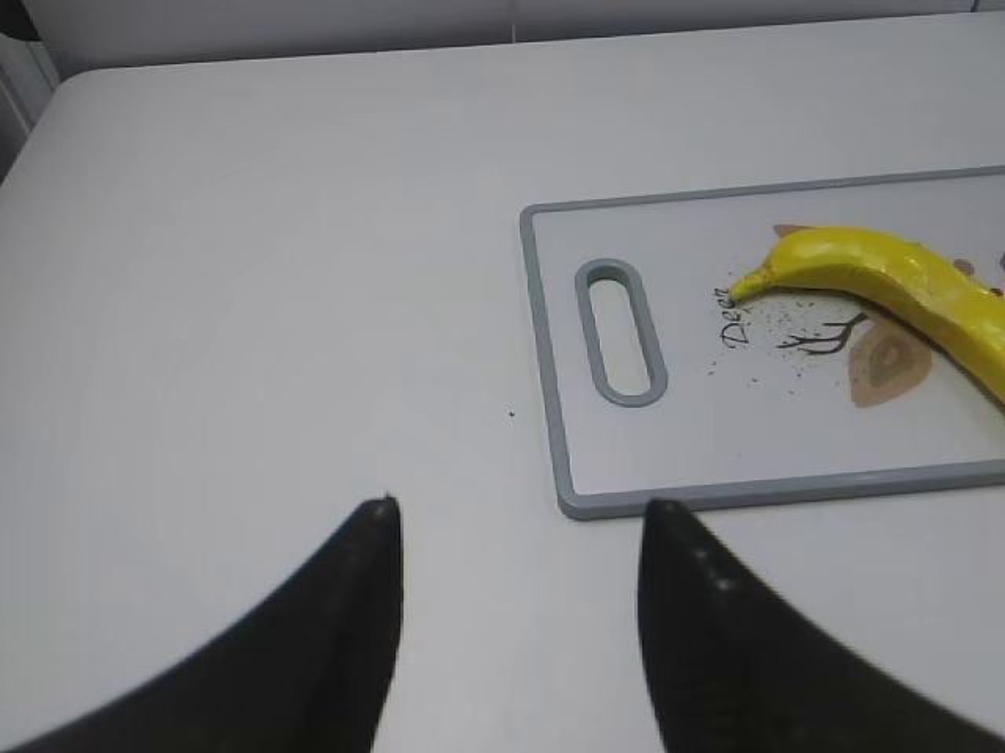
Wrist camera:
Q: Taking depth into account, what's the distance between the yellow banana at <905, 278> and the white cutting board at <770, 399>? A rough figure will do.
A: Approx. 10cm.
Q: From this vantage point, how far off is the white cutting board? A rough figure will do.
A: Approx. 40cm.
